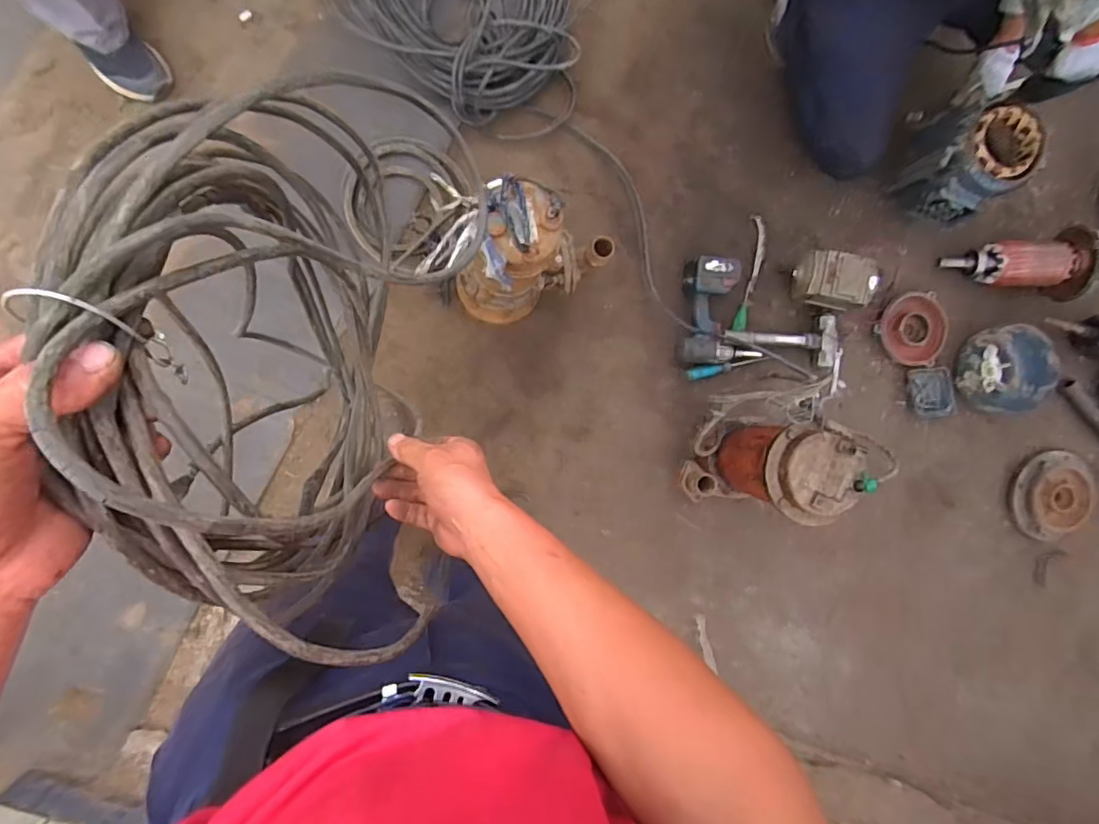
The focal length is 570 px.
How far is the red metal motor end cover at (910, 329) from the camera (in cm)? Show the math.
Edge pixels: (910, 291), (910, 368)
Actual size: about 19.2 cm
Apparent size = 368 - 291 = 77 px
Distance = focal length * actual size / apparent size = 570 * 19.2 / 77 = 142.1 cm
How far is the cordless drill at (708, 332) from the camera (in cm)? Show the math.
Edge pixels: (722, 256), (722, 367)
Actual size: about 25.5 cm
Apparent size = 367 - 256 = 111 px
Distance = focal length * actual size / apparent size = 570 * 25.5 / 111 = 130.9 cm
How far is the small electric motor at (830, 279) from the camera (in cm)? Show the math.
Edge pixels: (792, 271), (878, 287)
Actual size: about 20.8 cm
Apparent size = sqrt((878 - 792)^2 + (287 - 271)^2) = 87 px
Distance = focal length * actual size / apparent size = 570 * 20.8 / 87 = 136.3 cm
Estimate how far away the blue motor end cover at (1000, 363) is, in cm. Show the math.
Edge pixels: (953, 370), (1060, 370)
Actual size: about 26.7 cm
Apparent size = 1060 - 953 = 107 px
Distance = focal length * actual size / apparent size = 570 * 26.7 / 107 = 142.2 cm
